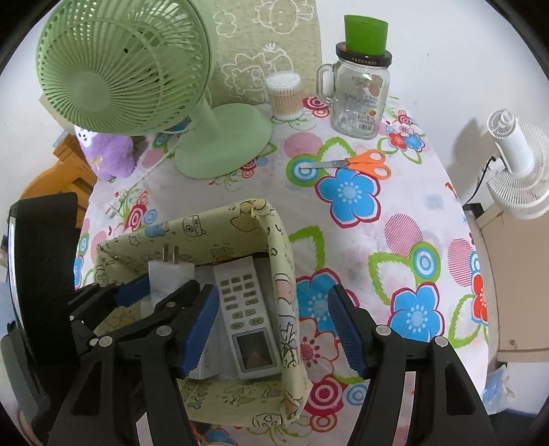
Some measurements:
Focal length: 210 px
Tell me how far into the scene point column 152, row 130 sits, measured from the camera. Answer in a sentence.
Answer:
It's about 19.8 centimetres away.
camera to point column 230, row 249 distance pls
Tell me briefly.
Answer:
19.4 centimetres.
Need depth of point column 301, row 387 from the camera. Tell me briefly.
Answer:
About 10.6 centimetres.
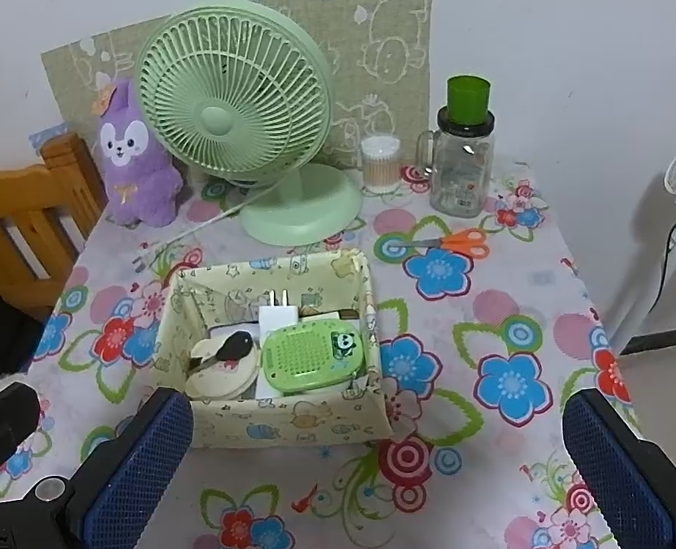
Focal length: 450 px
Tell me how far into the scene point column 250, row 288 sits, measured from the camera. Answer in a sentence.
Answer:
It's about 44.5 centimetres away.
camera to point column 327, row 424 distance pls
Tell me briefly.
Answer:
35.4 centimetres.
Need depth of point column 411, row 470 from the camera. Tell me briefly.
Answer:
About 37.2 centimetres.
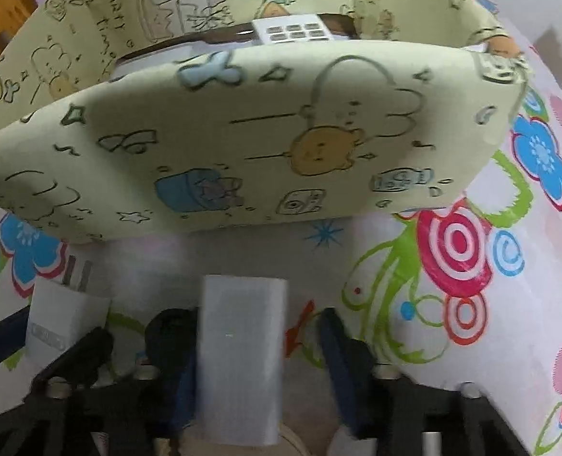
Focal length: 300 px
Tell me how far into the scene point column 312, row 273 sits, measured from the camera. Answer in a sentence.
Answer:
It's about 13.4 centimetres away.
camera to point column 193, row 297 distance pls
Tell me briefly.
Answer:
13.2 centimetres.
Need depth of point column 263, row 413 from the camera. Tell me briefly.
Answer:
About 8.5 centimetres.
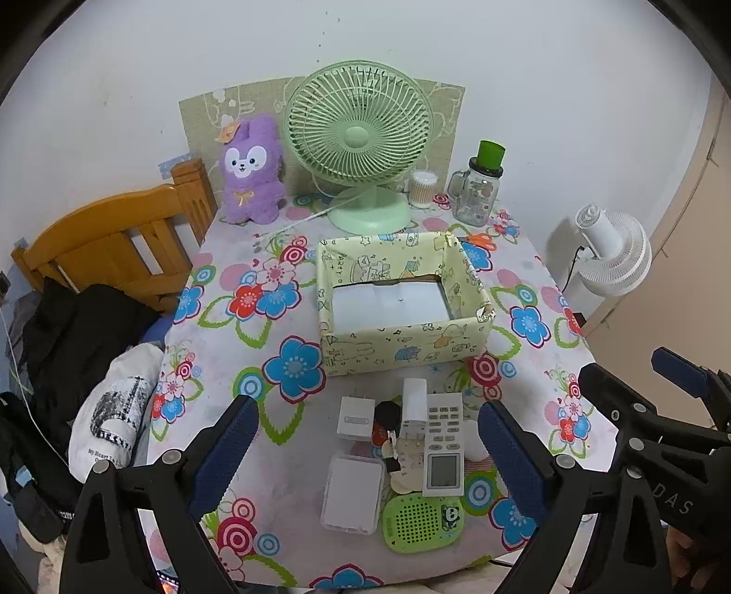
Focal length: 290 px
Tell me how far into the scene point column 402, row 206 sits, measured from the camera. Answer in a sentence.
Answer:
It's about 57.7 centimetres away.
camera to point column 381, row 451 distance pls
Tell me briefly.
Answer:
29.2 centimetres.
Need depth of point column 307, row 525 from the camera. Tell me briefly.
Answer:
About 23.0 centimetres.
